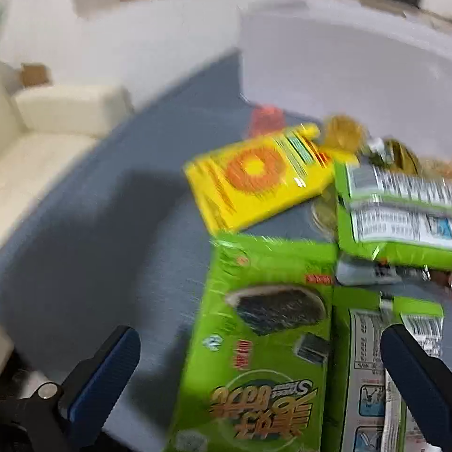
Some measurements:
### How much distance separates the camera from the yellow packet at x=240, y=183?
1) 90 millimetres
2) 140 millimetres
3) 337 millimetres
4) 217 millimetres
4) 217 millimetres

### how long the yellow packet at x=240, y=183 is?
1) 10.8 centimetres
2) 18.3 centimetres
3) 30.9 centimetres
1) 10.8 centimetres

